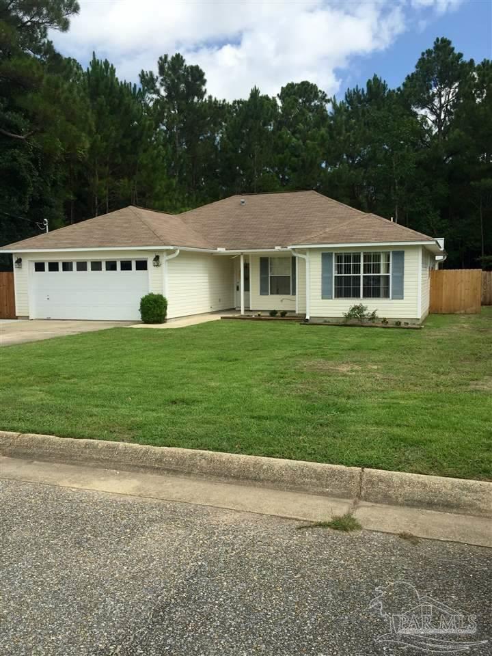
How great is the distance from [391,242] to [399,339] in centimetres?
418

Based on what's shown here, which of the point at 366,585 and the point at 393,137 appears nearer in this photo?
the point at 366,585

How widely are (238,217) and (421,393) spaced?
17.4m

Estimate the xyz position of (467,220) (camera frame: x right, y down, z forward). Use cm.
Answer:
(1304, -635, 3275)

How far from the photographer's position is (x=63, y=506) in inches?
162

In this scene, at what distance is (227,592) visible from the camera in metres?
2.99

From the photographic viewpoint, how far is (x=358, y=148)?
3519 cm

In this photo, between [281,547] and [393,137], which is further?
[393,137]

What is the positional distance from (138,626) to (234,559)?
758 mm

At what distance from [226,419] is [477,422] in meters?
2.52

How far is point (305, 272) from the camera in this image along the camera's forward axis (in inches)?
768

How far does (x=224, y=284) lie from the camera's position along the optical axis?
22734 mm

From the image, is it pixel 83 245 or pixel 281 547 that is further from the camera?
pixel 83 245

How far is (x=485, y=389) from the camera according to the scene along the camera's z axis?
7.07 meters

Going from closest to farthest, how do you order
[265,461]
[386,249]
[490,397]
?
1. [265,461]
2. [490,397]
3. [386,249]

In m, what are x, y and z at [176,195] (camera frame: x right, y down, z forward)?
(-4.06, -7.77, 32.47)

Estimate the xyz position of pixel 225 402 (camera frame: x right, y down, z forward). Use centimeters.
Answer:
(-25, 87, 654)

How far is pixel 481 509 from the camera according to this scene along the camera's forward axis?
3.90m

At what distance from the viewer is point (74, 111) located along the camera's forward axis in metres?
25.8

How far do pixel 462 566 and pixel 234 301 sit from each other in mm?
20374

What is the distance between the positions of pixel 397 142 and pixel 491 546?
113 ft

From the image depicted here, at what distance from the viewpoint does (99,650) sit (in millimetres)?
2555

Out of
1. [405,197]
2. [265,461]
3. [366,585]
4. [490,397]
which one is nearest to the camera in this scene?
[366,585]
